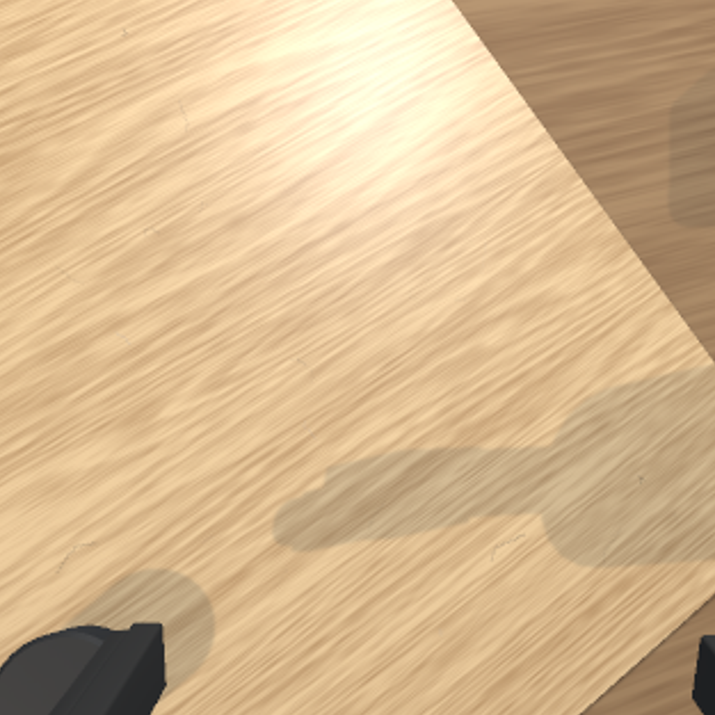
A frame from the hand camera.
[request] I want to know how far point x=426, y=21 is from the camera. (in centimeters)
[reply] 27.4 cm
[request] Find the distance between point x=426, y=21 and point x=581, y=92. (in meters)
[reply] 0.060 m
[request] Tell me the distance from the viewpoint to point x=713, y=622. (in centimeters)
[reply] 23.0 cm
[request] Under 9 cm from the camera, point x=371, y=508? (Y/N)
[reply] N
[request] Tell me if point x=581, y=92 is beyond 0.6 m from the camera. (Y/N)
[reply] N
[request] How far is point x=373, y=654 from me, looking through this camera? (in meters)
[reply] 0.209 m
